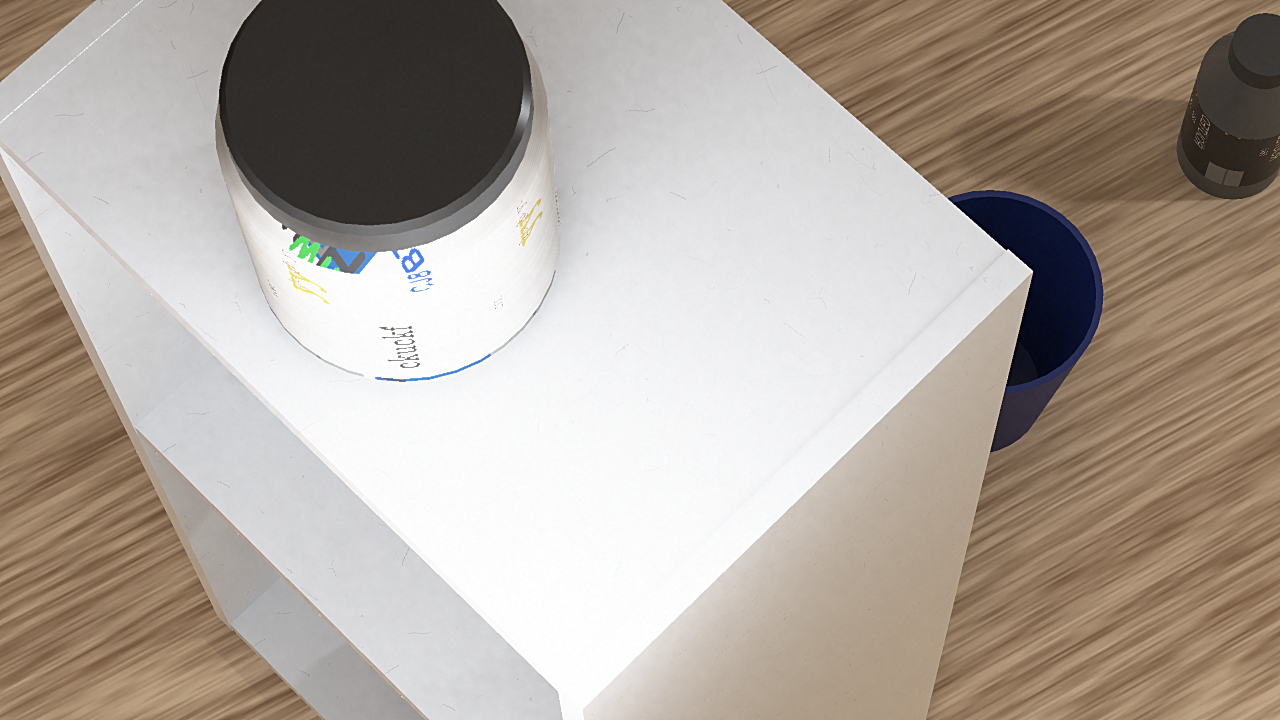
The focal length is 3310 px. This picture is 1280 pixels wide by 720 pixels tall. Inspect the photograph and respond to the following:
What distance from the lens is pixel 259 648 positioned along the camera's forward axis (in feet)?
4.716

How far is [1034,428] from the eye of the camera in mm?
1477

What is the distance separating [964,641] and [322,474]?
36.6 cm

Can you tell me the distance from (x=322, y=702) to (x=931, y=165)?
37.3 cm

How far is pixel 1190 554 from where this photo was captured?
145.4 centimetres

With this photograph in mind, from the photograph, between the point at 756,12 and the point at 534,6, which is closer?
the point at 534,6

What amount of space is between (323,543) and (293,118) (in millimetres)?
362

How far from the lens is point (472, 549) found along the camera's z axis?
0.915 m

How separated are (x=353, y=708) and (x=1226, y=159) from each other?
457 millimetres

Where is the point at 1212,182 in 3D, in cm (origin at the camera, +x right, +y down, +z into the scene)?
(26.0, -8.1, 150.3)

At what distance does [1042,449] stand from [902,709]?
0.183 metres

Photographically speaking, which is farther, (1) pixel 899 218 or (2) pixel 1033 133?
(2) pixel 1033 133

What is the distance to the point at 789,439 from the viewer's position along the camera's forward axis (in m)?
0.924

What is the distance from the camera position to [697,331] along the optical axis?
3.071ft

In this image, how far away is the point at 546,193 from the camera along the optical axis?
885 mm

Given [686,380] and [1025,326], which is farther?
[1025,326]

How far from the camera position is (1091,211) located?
4.965ft

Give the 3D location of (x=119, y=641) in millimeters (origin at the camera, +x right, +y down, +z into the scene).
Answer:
(-228, 123, 1450)

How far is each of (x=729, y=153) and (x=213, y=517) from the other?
0.442 m

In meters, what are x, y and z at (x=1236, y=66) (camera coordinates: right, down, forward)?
(0.257, -0.126, 1.423)

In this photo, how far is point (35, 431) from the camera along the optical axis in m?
1.486
